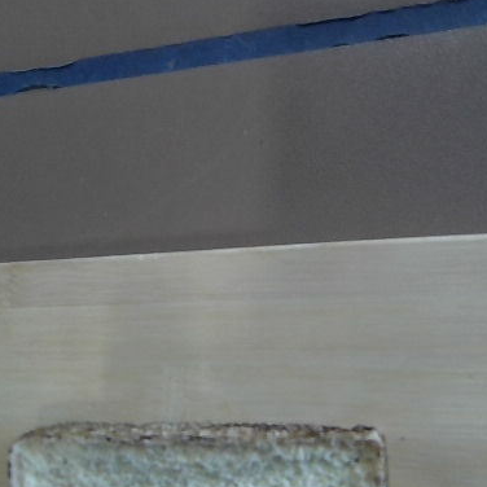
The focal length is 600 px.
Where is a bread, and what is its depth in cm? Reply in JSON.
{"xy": [90, 477], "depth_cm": 17.3}
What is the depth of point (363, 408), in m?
0.17
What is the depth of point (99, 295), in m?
0.20
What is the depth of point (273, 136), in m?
0.20
